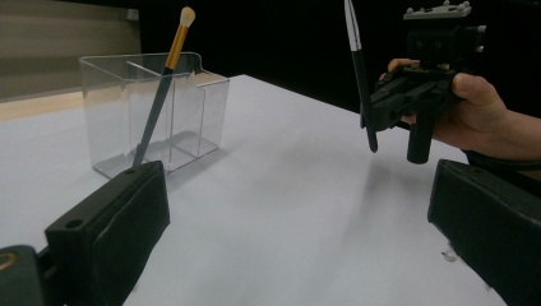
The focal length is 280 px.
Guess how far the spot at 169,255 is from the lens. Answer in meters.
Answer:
roughly 0.195 m
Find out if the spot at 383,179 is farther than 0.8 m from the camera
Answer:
no
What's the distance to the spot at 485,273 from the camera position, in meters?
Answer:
roughly 0.065 m
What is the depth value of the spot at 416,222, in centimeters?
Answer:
roughly 29.8 cm
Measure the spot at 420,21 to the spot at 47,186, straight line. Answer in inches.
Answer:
roughly 14.2 in
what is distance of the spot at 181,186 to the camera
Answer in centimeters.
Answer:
roughly 26.3 cm
